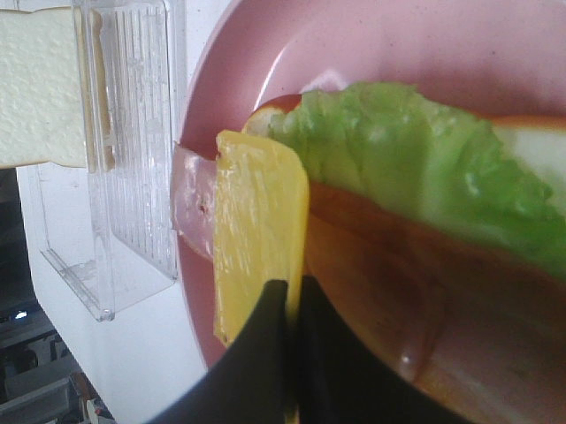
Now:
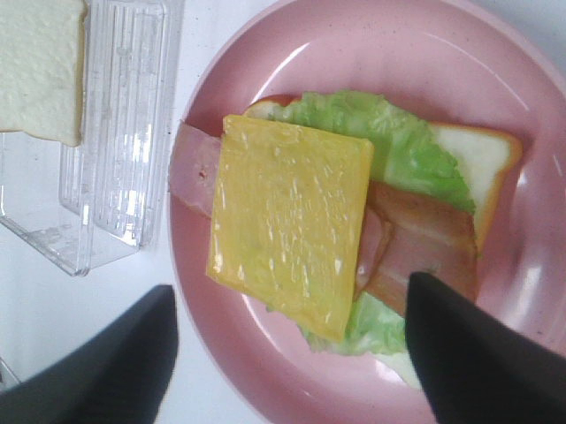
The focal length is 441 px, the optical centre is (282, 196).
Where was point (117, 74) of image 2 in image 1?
[134, 88]
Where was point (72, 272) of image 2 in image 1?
[98, 317]
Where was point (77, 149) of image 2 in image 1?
[112, 173]
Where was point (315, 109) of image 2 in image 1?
[321, 116]
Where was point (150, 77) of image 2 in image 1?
[162, 87]
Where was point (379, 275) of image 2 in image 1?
[433, 368]
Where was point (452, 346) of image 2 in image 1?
on the gripper
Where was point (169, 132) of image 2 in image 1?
hidden
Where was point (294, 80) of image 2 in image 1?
[305, 74]
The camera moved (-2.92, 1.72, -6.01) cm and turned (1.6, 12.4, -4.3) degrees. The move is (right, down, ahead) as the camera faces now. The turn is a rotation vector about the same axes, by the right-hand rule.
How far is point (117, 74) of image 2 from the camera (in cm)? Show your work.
In image 1: (134, 88)
Lens distortion: small
With the camera's turn undone = (134, 88) rotated by (-1.6, -12.4, 4.3) degrees = (29, 75)
Parallax in x = 29 - 117 = -88 px
Pixels from centre = 29 - 282 = -253 px
Depth = (focal length * move right - pixels from centre * move ahead) / parallax = (441 * (-2.92) - (-253) * (-6.01)) / (-88) = (-1287.72 - 1520.53) / (-88) = -2808.25 / (-88) = 31.9 cm
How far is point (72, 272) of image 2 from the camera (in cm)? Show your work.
In image 1: (98, 317)
Lens distortion: small
With the camera's turn undone = (98, 317) rotated by (-1.6, -12.4, 4.3) degrees = (-40, 327)
Parallax in x = -40 - 72 = -112 px
Pixels from centre = -40 - 282 = -322 px
Depth = (focal length * move right - pixels from centre * move ahead) / parallax = (441 * (-2.92) - (-322) * (-6.01)) / (-112) = (-1287.72 - 1935.22) / (-112) = -3222.94 / (-112) = 28.8 cm
